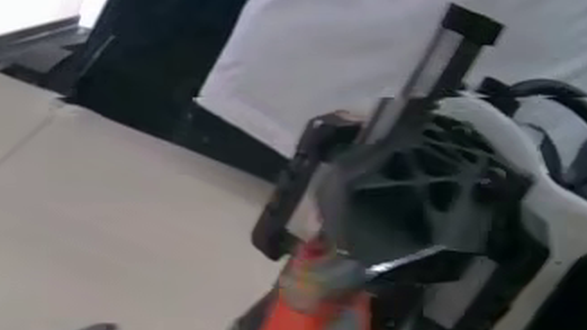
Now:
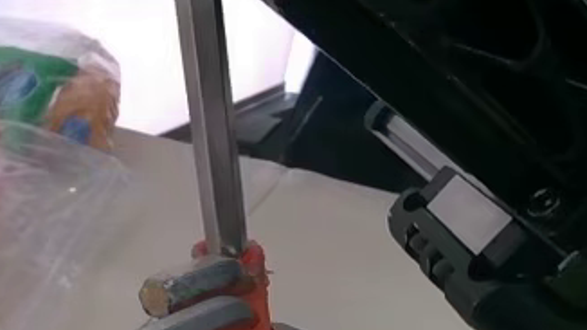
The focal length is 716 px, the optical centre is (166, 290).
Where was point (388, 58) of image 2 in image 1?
moved
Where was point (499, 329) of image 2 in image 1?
on the gripper
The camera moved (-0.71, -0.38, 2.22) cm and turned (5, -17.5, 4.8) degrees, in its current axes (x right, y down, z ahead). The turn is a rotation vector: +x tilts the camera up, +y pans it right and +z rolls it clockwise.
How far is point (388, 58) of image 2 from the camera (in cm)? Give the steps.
Match in image 1: it moved, so can't triangulate
Estimated depth ≈ 7.4 cm
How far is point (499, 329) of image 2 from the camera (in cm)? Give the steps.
Match in image 1: it moves with the camera, so can't triangulate
Estimated depth ≈ 9.9 cm
